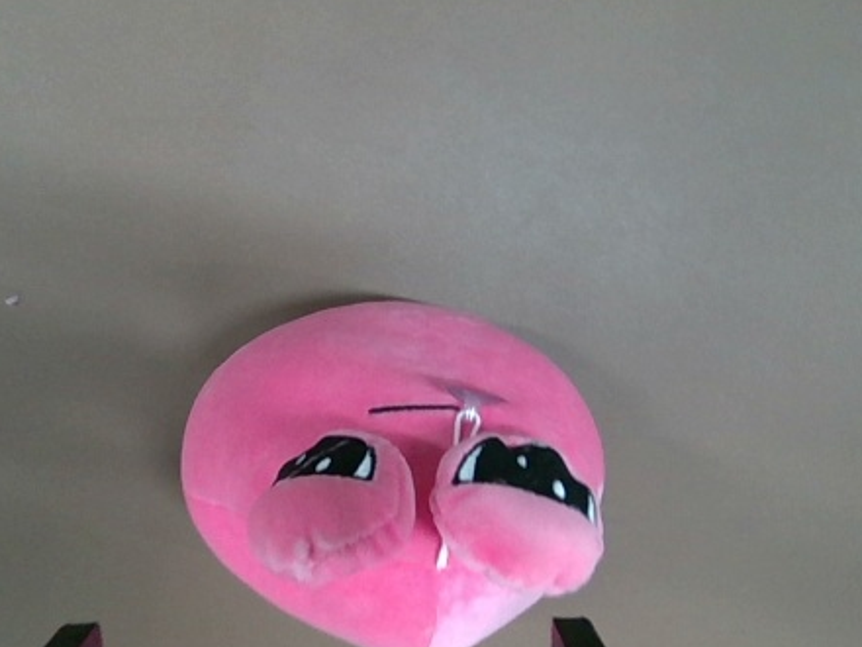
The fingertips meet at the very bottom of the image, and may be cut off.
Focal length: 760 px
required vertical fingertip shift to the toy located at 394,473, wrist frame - 0.015 m up
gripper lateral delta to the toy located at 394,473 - 0.016 m to the right
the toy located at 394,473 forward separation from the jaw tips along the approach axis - 0.076 m
